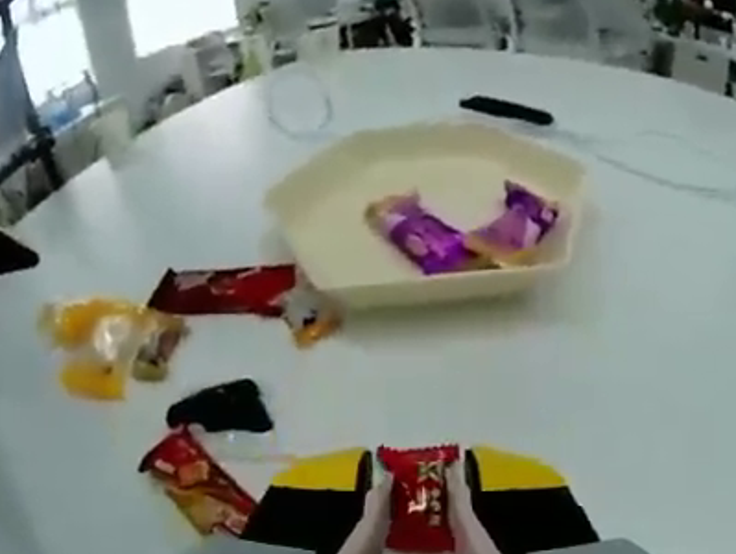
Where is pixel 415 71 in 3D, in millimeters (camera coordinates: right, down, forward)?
(78, -374, 637)

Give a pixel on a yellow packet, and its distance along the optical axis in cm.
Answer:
(100, 348), 19.6 cm

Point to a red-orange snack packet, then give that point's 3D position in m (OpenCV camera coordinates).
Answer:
(198,481), at (-0.070, 0.080, 0.131)

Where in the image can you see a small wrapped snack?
[419,492]

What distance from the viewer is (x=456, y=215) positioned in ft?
0.82

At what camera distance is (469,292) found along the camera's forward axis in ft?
0.59

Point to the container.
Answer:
(432,209)

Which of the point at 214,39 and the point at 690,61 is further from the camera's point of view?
the point at 214,39

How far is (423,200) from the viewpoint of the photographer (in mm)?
270

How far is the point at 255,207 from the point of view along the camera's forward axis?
0.32m

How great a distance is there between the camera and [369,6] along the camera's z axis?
333.7 cm

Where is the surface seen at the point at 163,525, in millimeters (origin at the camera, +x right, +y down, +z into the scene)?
(-93, 106, 127)

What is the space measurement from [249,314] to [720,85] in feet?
8.95

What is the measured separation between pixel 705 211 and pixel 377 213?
0.26 m

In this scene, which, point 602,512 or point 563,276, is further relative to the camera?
point 563,276

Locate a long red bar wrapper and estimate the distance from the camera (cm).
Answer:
(222, 290), 21.9 cm

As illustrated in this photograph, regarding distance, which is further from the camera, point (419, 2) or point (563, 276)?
point (419, 2)

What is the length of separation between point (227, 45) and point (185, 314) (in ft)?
14.69

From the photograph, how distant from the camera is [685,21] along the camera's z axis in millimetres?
1563

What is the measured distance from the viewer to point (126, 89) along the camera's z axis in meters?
3.54

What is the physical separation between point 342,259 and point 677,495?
214 mm

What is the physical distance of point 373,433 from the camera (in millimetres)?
152
